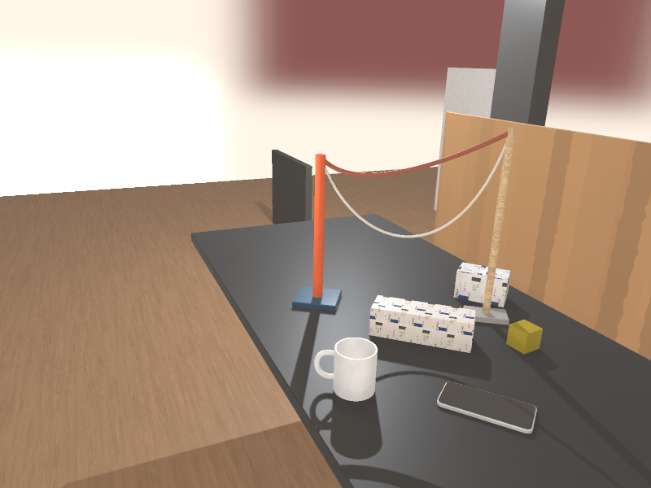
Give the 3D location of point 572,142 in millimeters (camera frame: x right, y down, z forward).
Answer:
(728, -299, 1531)

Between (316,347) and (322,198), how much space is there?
34.1cm

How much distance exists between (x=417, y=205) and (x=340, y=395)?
391.0 cm

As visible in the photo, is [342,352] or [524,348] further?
[524,348]

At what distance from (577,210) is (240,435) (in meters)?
1.30

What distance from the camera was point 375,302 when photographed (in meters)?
1.14

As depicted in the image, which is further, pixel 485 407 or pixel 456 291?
pixel 456 291

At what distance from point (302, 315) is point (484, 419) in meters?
0.49

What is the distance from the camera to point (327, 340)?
3.641 feet

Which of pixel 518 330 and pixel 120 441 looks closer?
pixel 518 330

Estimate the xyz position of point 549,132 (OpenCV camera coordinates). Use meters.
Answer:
(0.692, -0.343, 1.602)

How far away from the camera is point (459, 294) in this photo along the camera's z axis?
132.0 cm

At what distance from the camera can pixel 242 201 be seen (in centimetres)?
468.0

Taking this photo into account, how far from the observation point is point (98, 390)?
1985 millimetres

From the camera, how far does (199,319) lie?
2.55m

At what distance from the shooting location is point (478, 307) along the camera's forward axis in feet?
4.08

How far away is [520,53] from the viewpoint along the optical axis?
2.26 metres
